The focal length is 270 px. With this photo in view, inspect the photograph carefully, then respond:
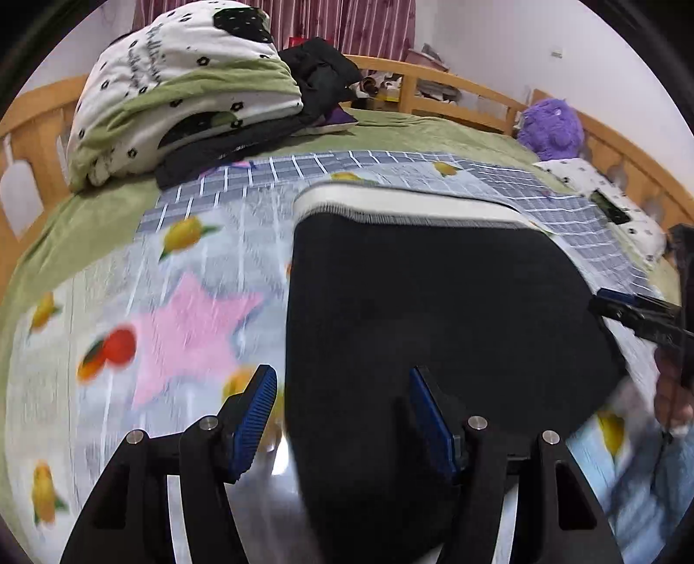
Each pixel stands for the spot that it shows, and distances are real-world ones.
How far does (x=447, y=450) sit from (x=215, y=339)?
190 millimetres

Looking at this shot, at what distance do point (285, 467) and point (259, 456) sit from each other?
0.02 meters

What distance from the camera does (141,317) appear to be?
20.0 centimetres

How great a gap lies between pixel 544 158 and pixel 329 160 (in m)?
1.21

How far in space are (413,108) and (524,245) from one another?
1.03m

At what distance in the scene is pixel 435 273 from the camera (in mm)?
198

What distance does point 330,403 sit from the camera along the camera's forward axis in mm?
131

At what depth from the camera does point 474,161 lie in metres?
0.61

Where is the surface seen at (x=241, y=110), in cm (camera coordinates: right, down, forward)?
(-21.5, -36.2, 44.5)

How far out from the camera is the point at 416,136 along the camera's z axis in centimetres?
72.0

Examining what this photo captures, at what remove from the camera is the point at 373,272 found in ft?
0.63

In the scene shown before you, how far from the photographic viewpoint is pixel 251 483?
12.0 cm

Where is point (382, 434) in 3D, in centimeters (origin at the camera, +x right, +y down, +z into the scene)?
(1.8, 7.6, 11.9)

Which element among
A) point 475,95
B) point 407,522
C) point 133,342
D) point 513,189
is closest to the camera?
point 407,522

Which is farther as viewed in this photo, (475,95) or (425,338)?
(475,95)

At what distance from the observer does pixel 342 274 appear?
0.612ft

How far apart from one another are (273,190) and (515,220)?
1.080ft

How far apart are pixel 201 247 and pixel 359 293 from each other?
0.20m

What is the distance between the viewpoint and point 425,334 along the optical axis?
16.4 cm

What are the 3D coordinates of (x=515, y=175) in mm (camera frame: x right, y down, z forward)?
(480, -314, 612)

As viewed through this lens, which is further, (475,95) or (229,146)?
(475,95)

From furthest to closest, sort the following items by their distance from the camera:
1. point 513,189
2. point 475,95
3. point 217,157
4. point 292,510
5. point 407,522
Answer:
point 475,95 > point 513,189 > point 217,157 > point 292,510 > point 407,522

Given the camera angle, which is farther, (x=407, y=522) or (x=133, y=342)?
(x=133, y=342)
